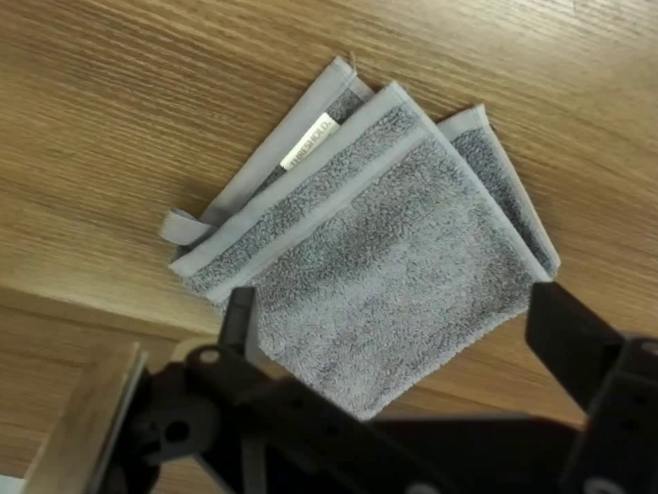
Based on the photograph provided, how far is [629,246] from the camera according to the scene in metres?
0.359

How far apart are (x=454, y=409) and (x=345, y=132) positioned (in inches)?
9.58

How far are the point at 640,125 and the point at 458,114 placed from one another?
0.392 ft

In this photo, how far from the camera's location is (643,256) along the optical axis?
0.364m

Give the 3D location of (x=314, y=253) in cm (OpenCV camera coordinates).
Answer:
(-1.0, 0.4, 33.3)

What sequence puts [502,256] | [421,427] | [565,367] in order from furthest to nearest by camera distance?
[502,256], [565,367], [421,427]

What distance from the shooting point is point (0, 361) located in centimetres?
36.1

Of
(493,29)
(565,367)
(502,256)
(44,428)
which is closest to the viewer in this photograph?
(565,367)

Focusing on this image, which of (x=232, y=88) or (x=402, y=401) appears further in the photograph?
(x=402, y=401)

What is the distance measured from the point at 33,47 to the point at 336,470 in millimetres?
307

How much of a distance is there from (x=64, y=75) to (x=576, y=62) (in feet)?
0.998

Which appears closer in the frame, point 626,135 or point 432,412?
point 626,135

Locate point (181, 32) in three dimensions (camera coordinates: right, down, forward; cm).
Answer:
(-8.4, -12.3, 28.6)

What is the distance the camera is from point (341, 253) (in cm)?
33.5

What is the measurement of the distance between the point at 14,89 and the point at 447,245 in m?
0.283

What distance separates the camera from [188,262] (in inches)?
12.59

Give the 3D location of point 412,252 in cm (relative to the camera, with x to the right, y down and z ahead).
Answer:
(5.6, 0.3, 33.8)

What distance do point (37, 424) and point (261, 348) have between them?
19.2cm

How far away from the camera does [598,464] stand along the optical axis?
75 millimetres

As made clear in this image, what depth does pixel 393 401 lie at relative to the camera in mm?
400

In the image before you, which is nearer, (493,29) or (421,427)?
(421,427)

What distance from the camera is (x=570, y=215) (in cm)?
34.7

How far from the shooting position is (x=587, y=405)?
0.442 feet
